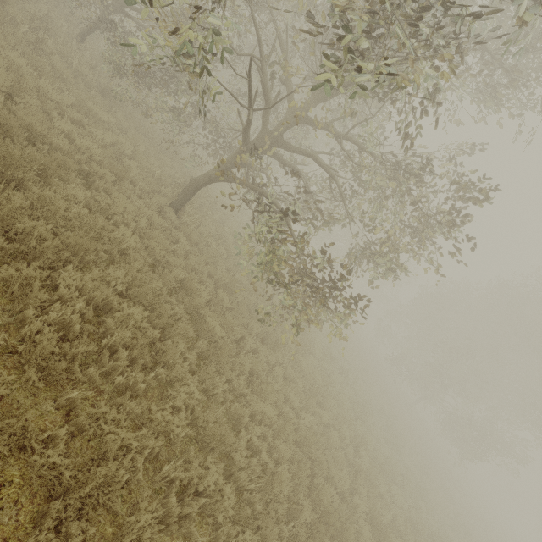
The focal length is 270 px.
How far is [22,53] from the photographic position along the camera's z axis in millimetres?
7715

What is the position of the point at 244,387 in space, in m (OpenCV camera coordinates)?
(-0.66, 2.89, 6.72)

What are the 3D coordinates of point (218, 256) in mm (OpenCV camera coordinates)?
(-1944, -544, 9953)

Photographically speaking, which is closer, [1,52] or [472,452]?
[1,52]

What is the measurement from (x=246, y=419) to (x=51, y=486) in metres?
3.71

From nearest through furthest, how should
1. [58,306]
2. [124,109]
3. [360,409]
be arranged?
[58,306], [124,109], [360,409]

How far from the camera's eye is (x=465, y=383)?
24.0m

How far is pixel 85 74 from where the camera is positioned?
10.2 metres

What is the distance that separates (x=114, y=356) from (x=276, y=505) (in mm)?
4176

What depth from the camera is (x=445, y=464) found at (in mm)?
24938

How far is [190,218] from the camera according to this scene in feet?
30.7

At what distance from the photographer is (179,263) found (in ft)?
24.5

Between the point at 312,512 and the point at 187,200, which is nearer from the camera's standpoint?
the point at 312,512

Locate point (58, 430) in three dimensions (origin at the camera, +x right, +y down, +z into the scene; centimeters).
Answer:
(-258, 193, 328)

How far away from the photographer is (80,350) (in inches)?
154

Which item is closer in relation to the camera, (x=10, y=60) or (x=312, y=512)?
(x=312, y=512)

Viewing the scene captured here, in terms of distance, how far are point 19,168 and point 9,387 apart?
149 inches

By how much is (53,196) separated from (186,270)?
3765 millimetres

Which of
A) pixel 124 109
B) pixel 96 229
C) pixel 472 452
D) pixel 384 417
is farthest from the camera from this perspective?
pixel 472 452

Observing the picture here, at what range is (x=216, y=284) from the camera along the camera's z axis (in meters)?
8.99

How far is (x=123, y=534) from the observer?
10.1 feet
